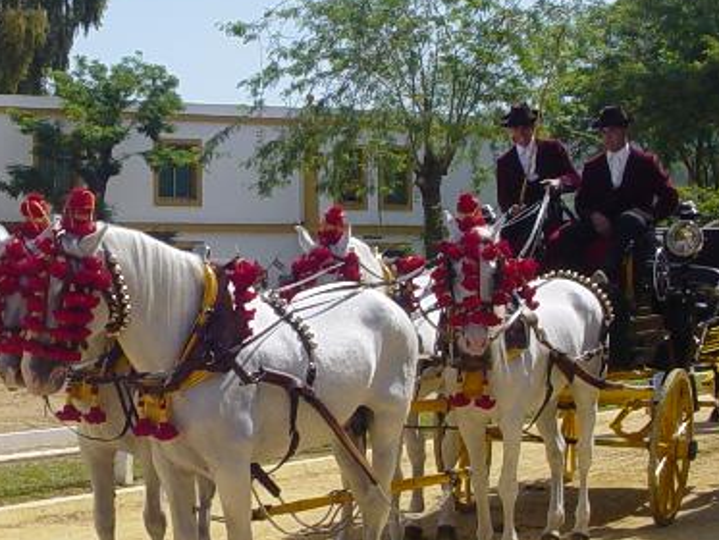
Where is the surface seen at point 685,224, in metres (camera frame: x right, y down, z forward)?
(2.52, -0.35, 11.84)

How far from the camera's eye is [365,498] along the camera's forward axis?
26.9ft

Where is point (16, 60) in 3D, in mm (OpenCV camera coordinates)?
(-12130, -7423, 51459)

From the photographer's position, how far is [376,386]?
821 centimetres

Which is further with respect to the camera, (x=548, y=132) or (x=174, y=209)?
(x=174, y=209)

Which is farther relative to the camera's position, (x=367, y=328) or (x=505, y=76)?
(x=505, y=76)

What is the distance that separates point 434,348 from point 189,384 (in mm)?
2629

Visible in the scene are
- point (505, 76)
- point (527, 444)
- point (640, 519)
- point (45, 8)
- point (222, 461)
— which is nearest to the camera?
point (222, 461)

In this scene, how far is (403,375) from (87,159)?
34204mm

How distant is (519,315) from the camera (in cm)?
929

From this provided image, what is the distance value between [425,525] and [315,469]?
353 centimetres

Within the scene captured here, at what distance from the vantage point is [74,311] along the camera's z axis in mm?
6519

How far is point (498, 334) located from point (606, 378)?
86.5 inches

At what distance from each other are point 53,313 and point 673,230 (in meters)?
6.52

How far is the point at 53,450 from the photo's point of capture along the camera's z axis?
1259 centimetres

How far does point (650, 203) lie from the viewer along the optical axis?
1133 centimetres

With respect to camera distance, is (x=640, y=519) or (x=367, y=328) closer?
(x=367, y=328)

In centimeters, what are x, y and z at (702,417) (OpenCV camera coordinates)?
(425, 184, 1899)

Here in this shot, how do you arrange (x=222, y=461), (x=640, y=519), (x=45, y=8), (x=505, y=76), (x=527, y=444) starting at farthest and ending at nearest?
1. (x=45, y=8)
2. (x=505, y=76)
3. (x=527, y=444)
4. (x=640, y=519)
5. (x=222, y=461)

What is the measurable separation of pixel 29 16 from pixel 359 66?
2251cm

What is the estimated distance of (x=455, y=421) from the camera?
9426 mm

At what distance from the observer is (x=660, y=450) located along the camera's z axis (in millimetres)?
10644

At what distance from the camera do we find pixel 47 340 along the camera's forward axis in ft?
21.3
